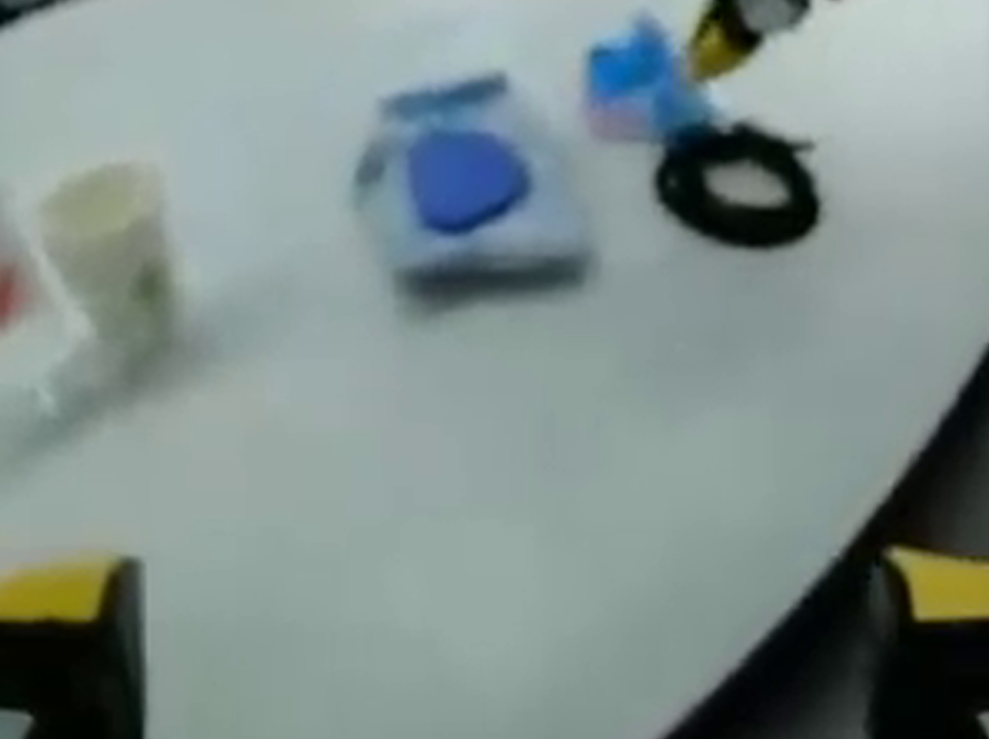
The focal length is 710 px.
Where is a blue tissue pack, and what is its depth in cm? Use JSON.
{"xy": [461, 188], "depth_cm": 41.9}
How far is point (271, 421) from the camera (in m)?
0.30
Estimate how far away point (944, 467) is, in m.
0.26
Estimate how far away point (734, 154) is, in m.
0.46
